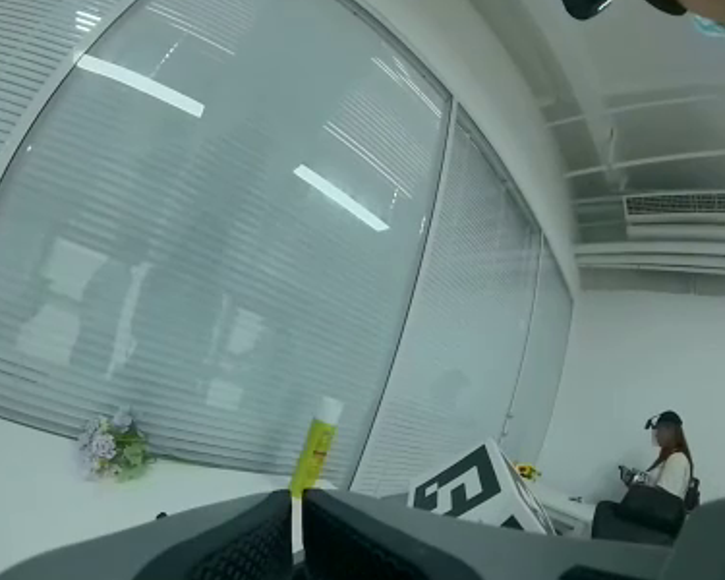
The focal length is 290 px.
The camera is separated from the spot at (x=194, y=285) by 21.0 inches.
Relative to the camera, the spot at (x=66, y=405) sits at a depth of 13.1 inches.
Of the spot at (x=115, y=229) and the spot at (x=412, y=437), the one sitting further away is the spot at (x=412, y=437).
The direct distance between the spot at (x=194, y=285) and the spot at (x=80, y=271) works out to 9.0 inches.
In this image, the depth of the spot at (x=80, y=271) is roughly 15.2 inches.
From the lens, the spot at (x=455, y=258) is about 46.0 inches away.
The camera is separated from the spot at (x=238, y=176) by 24.3 inches.
